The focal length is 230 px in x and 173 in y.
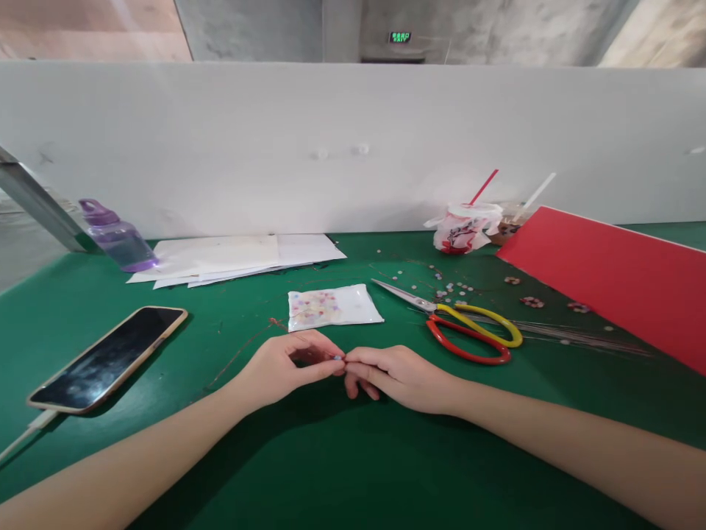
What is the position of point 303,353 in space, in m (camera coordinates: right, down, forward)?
(-0.059, 0.137, 0.265)

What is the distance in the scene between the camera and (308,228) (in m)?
0.61

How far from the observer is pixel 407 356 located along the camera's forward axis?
23.8cm

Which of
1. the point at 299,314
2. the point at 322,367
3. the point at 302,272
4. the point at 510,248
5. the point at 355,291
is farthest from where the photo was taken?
the point at 510,248

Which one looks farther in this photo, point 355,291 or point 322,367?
point 355,291

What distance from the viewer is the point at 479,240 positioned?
1.869ft

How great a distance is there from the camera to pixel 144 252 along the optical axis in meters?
0.42

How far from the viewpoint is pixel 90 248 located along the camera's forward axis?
0.48m

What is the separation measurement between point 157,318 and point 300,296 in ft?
0.71

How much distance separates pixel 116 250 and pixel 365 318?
1.645 feet

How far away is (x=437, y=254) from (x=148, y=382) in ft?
1.89

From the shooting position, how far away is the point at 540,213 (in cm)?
48.8

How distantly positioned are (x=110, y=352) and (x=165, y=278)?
0.20 m

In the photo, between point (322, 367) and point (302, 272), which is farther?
point (302, 272)

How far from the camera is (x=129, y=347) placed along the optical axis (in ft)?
0.88

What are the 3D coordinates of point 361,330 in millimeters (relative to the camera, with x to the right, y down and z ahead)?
(10, 126, 339)

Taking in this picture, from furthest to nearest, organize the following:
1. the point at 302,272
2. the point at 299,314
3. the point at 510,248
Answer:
the point at 510,248 → the point at 302,272 → the point at 299,314

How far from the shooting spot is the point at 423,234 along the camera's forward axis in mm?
654

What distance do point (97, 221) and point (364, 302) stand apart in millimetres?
498

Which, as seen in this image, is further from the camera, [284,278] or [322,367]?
[284,278]

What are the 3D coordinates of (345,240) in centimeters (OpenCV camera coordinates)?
(-2.3, -8.5, 59.3)

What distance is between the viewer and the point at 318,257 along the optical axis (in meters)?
0.50

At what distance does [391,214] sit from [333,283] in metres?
0.31
